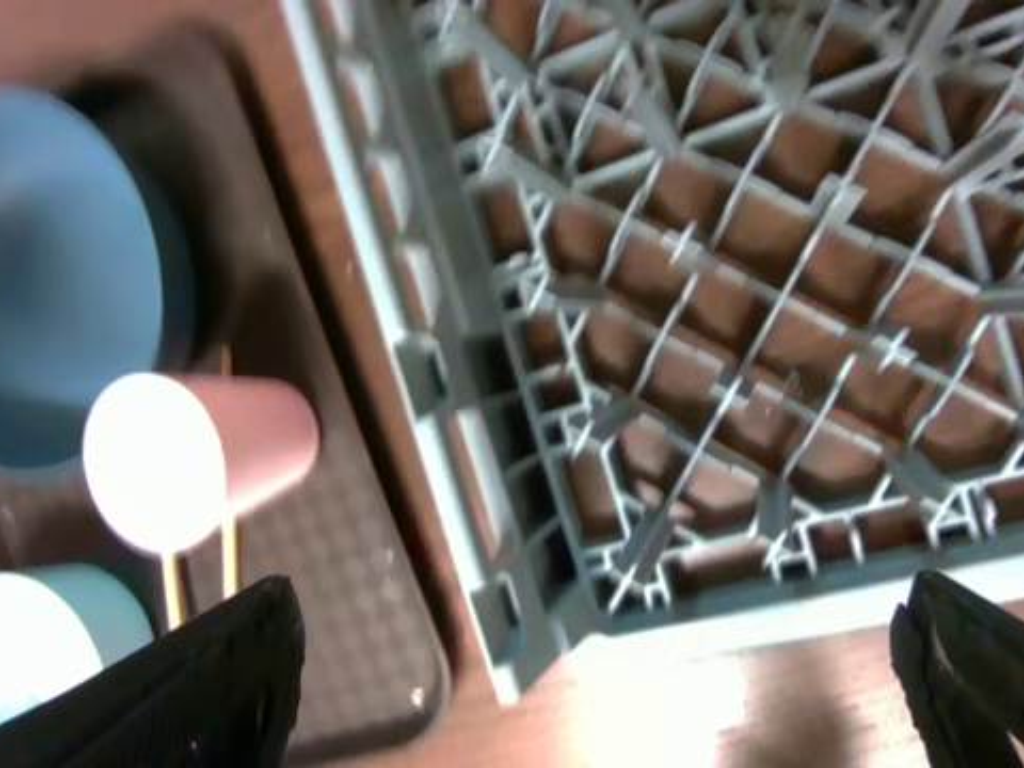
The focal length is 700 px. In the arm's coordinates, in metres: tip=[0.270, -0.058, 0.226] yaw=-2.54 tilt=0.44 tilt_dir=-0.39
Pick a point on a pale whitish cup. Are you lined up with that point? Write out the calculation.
Pale whitish cup: at (199, 440)
Going straight down, the gripper lands at: (715, 428)
Error right in the picture ≈ -0.213 m
Error up in the picture ≈ -0.005 m
Picture right, in the arm's axes = (cos(yaw), sin(yaw)) = (cos(-2.54), sin(-2.54)) = (-0.824, -0.566)
Picture up, in the arm's axes = (-sin(yaw), cos(yaw)) = (0.566, -0.824)
Move = error right × picture right + error up × picture up = -0.213 × (-0.824, -0.566) + (-0.005) × (0.566, -0.824) = (0.173, 0.125) m
Target = tip + move = (0.270, -0.058) + (0.173, 0.125) = (0.443, 0.067) m
Distance to move = √(0.173² + 0.125²) = 0.213 m
Lined up (within 0.02 m)? 0.213 ≥ 0.02, so no
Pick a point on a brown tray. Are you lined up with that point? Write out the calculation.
Brown tray: at (161, 97)
Going straight down, the gripper lands at: (715, 428)
Error right in the picture ≈ -0.307 m
Error up in the picture ≈ 0.172 m
Picture right, in the arm's axes = (cos(yaw), sin(yaw)) = (cos(-2.54), sin(-2.54)) = (-0.824, -0.566)
Picture up, in the arm's axes = (-sin(yaw), cos(yaw)) = (0.566, -0.824)
Move = error right × picture right + error up × picture up = -0.307 × (-0.824, -0.566) + 0.172 × (0.566, -0.824) = (0.350, 0.032) m
Target = tip + move = (0.270, -0.058) + (0.350, 0.032) = (0.620, -0.026) m
Distance to move = √(0.350² + 0.032²) = 0.351 m
Lined up (within 0.02 m)? 0.351 ≥ 0.02, so no
